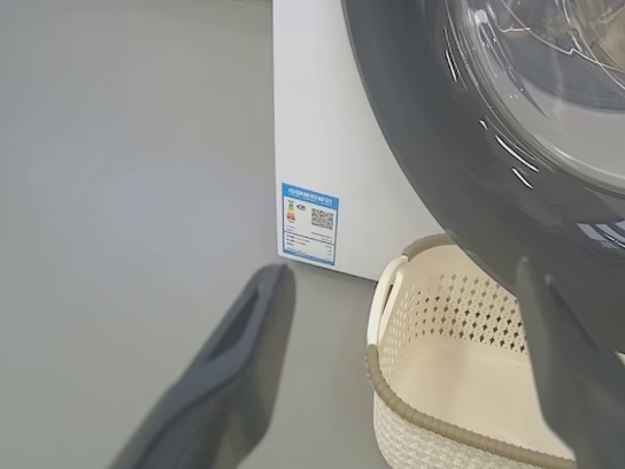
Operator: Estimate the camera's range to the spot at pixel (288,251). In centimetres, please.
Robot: 66.9 centimetres
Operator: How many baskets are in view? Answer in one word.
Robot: One
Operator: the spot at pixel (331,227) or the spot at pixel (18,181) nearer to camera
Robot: The spot at pixel (331,227)
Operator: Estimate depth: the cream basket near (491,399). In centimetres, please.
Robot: 57.0 centimetres
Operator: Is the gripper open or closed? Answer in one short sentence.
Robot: The gripper is open.
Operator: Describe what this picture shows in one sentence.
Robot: Two dark gripper fingers reach toward a cream woven-look basket on a grey floor, beside a white front-loading washing machine with a blue and white sticker and a round dark-rimmed door.
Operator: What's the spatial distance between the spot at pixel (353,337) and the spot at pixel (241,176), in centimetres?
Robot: 30.8 centimetres
